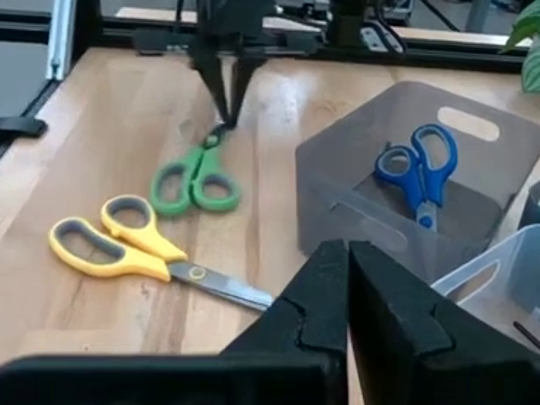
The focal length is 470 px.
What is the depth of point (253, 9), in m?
0.425
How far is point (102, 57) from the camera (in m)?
0.614
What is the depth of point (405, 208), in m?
0.413
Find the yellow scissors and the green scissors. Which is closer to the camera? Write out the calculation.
Yellow scissors: pixel (147, 256), depth ≈ 32.9 cm
Green scissors: pixel (199, 172), depth ≈ 42.6 cm
Depths: 32.9 < 42.6
Answer: yellow scissors
